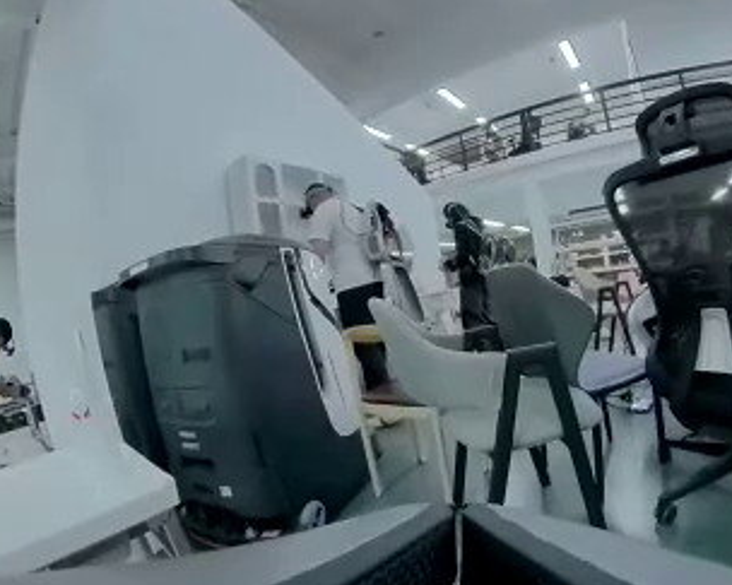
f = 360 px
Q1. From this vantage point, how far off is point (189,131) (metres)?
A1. Roughly 2.46 m.

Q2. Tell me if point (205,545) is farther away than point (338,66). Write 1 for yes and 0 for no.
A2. 0

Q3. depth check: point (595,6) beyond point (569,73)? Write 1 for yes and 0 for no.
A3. 0

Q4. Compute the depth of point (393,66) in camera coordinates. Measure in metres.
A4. Roughly 6.56 m.

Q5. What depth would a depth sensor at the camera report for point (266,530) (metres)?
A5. Roughly 1.05 m.

